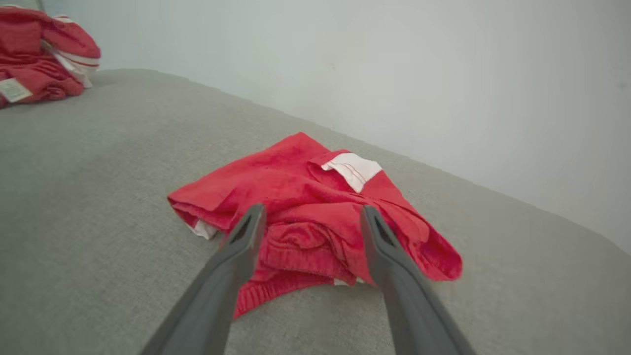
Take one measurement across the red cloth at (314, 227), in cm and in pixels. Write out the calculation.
Physical size ≈ 13.2 cm
Edge pixels: (298, 133), (324, 283)
Size in the image = √((324 − 298)² + (283 − 133)²) = 152 px
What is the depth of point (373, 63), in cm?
53.1
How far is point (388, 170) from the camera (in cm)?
33.3
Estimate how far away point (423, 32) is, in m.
0.468
